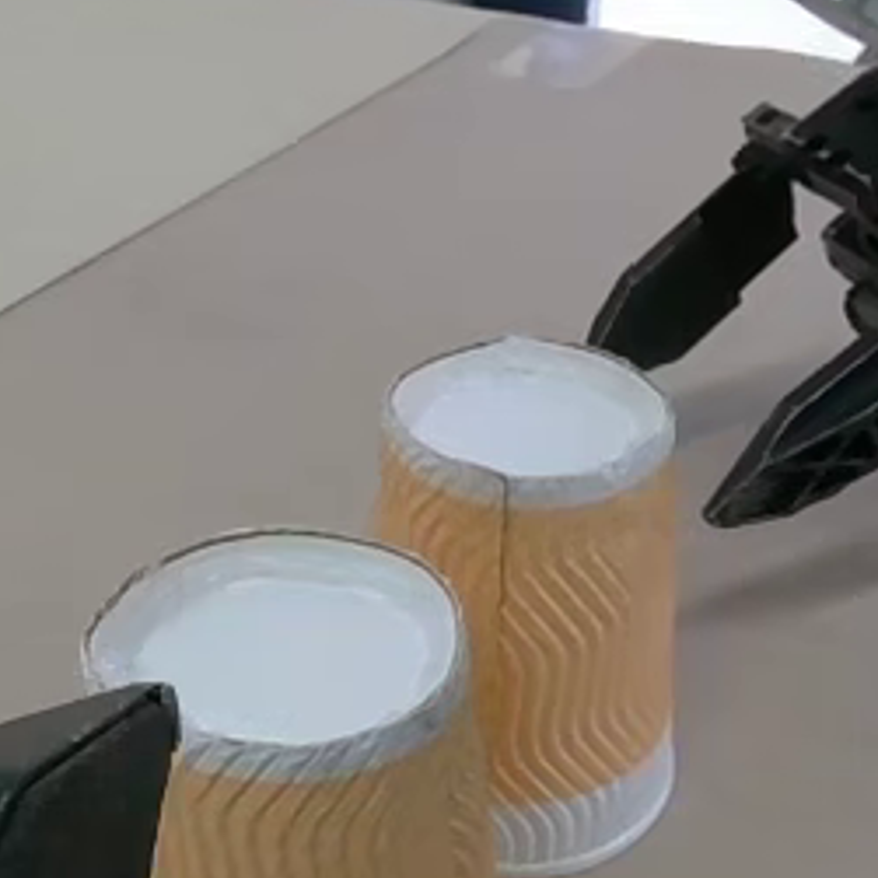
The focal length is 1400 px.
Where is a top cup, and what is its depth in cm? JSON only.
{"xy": [526, 449], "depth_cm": 24.3}
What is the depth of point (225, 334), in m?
0.460
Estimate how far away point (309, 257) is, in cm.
51.3
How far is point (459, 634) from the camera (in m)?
0.199
